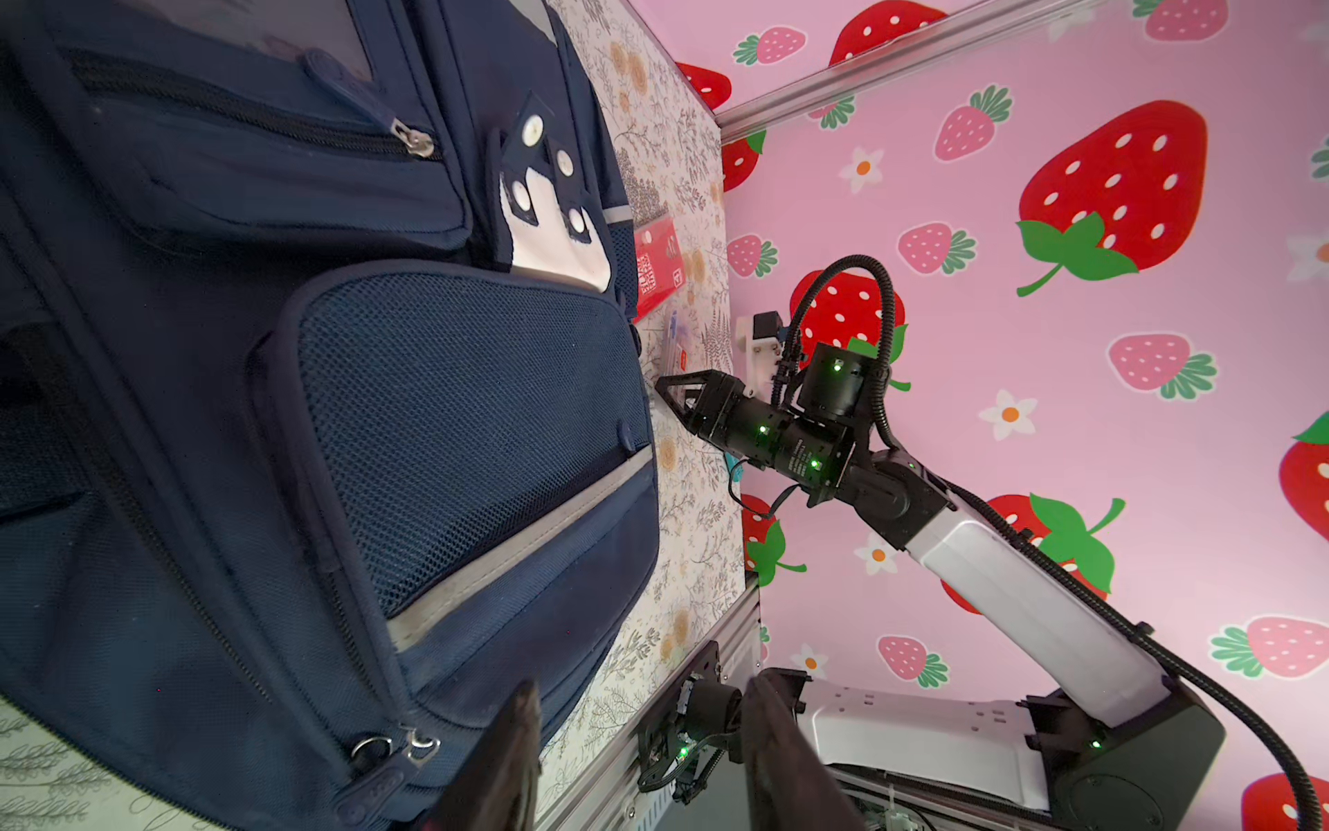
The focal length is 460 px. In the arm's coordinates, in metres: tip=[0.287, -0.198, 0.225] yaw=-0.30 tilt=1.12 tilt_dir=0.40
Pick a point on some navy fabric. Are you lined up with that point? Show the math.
Navy fabric: at (191, 494)
Going straight down, the gripper lands at: (412, 647)
Gap right in the picture ≈ -0.046 m
Gap up in the picture ≈ 0.041 m
Picture right, in the arm's axes = (cos(yaw), sin(yaw)) = (cos(-0.30), sin(-0.30)) = (0.955, -0.296)
Picture up, in the arm's axes = (-sin(yaw), cos(yaw)) = (0.296, 0.955)
Move = gap right * picture right + gap up * picture up = -0.046 * (0.955, -0.296) + 0.041 * (0.296, 0.955) = (-0.032, 0.053) m
Goal = tip + move = (0.287, -0.198) + (-0.032, 0.053) = (0.255, -0.145) m
Length of the move = sqrt((-0.032)^2 + 0.053^2) = 0.062 m
Lined up (within 0.02 m)? 0.062 >= 0.02, so no
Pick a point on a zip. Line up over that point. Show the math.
Zip: at (108, 76)
Going straight down, the gripper lands at: (412, 647)
Gap right in the picture ≈ -0.069 m
Gap up in the picture ≈ 0.139 m
Picture right, in the arm's axes = (cos(yaw), sin(yaw)) = (cos(-0.30), sin(-0.30)) = (0.955, -0.296)
Picture up, in the arm's axes = (-sin(yaw), cos(yaw)) = (0.296, 0.955)
Move = gap right * picture right + gap up * picture up = -0.069 * (0.955, -0.296) + 0.139 * (0.296, 0.955) = (-0.025, 0.153) m
Goal = tip + move = (0.287, -0.198) + (-0.025, 0.153) = (0.262, -0.045) m
Length of the move = sqrt((-0.025)^2 + 0.153^2) = 0.155 m
Lined up already (within 0.02 m)? 0.155 >= 0.02, so no
